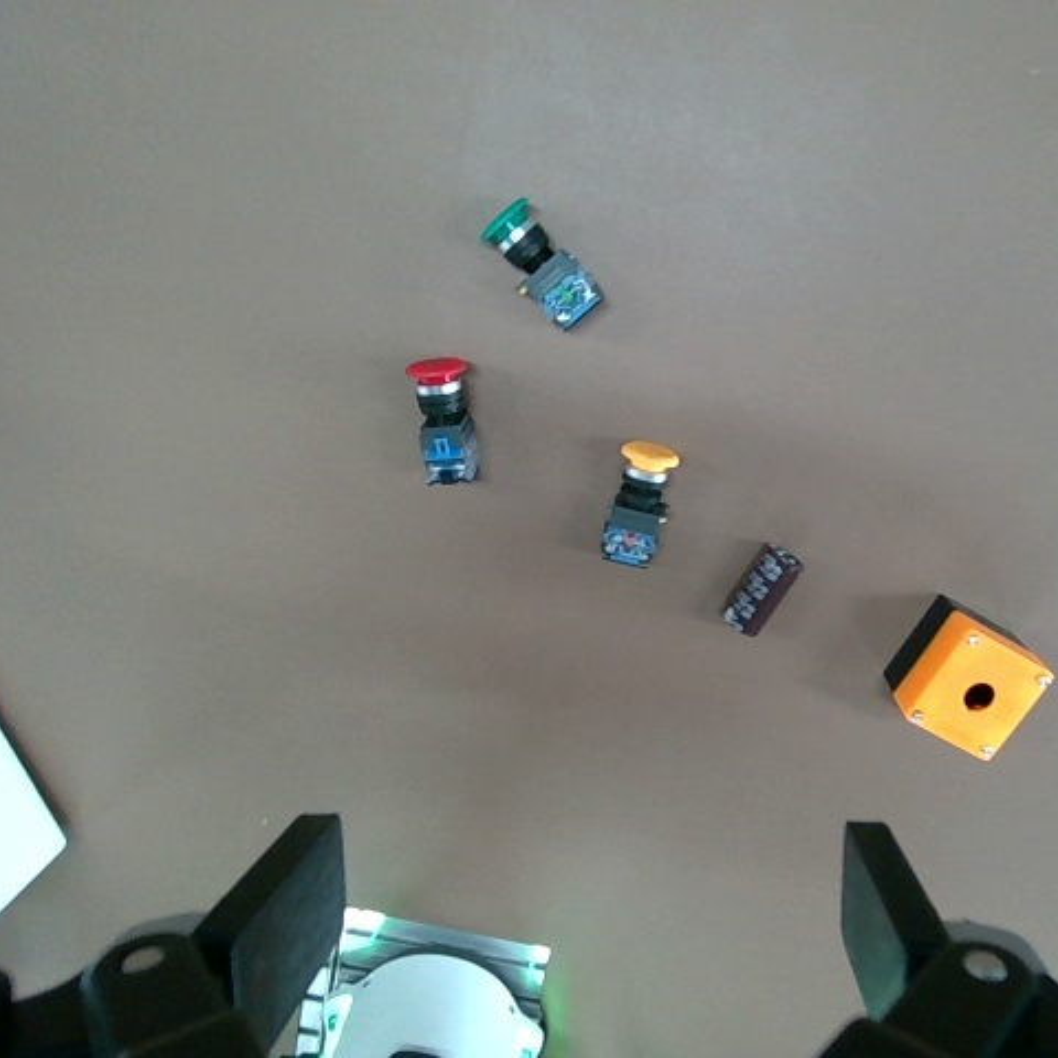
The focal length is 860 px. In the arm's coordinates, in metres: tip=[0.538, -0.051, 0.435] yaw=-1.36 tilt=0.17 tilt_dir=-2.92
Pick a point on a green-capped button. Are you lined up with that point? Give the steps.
Green-capped button: at (523, 241)
Spot straight below the gripper: (632, 445)
Offset right in the image ≈ -0.063 m
Offset up in the image ≈ 0.129 m
Image right, in the arm's axes = (cos(yaw), sin(yaw)) = (cos(-1.36), sin(-1.36)) = (0.209, -0.978)
Image up, in the arm's axes = (-sin(yaw), cos(yaw)) = (0.978, 0.209)
Move = offset right · image right + offset up · image up = -0.063 · (0.209, -0.978) + 0.129 · (0.978, 0.209) = (0.113, 0.089) m
Target = tip + move = (0.538, -0.051) + (0.113, 0.089) = (0.651, 0.038) m
Distance to move = √(0.113² + 0.089²) = 0.144 m
Lined up (within 0.02 m)? 0.144 ≥ 0.02, so no
